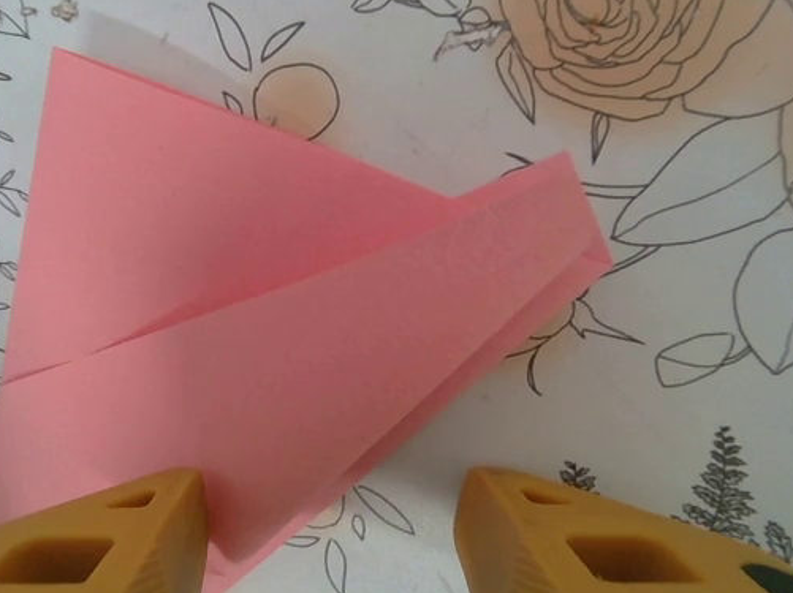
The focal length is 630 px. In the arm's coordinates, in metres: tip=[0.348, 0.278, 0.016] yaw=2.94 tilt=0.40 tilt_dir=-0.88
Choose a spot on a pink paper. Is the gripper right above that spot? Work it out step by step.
Pink paper: at (247, 307)
Spot straight below the gripper: (346, 486)
Error right in the image ~ -0.014 m
Error up in the image ~ 0.029 m
Image right, in the arm's axes = (cos(yaw), sin(yaw)) = (cos(2.94), sin(2.94)) = (-0.980, 0.200)
Image up, in the arm's axes = (-sin(yaw), cos(yaw)) = (-0.200, -0.980)
Move = error right * image right + error up * image up = -0.014 * (-0.980, 0.200) + 0.029 * (-0.200, -0.980) = (0.008, -0.031) m
Target = tip + move = (0.348, 0.278) + (0.008, -0.031) = (0.356, 0.247) m
Distance to move = sqrt(0.008**2 + (-0.031)**2) = 0.032 m
Lined up (within 0.02 m)? 0.032 >= 0.02, so no
